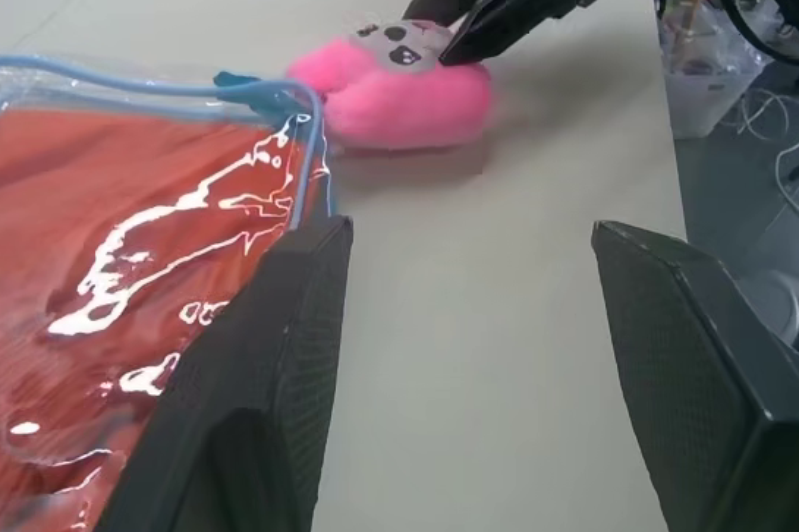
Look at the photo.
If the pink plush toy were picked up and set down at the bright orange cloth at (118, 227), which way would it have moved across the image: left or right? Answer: Left.
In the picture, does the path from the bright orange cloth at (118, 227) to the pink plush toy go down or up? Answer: Up.
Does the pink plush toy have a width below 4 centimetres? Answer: No.
